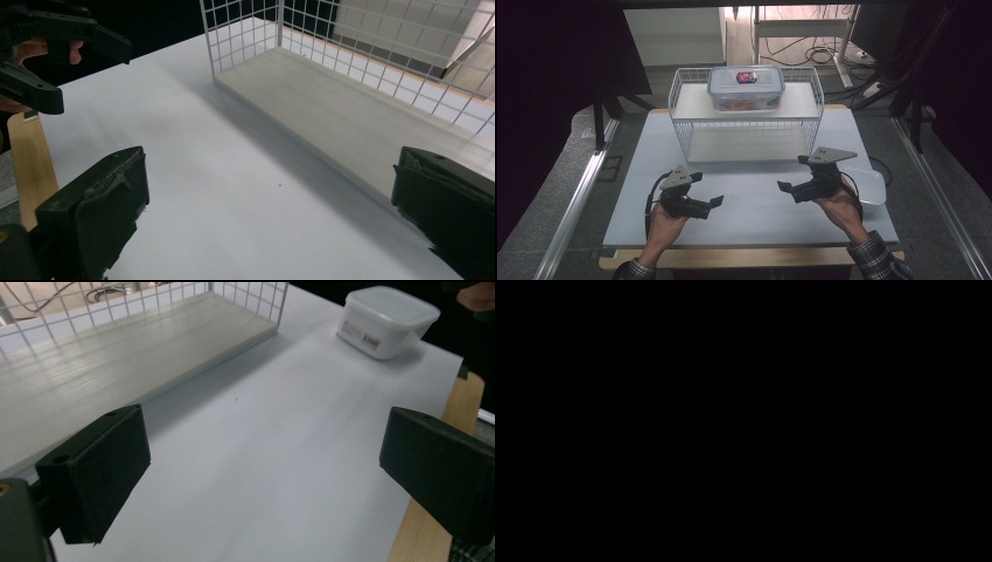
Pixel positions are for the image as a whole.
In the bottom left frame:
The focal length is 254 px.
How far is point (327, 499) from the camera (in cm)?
22.3
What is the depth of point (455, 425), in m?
0.315
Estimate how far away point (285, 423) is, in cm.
27.7
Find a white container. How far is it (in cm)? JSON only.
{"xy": [388, 319], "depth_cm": 34.3}
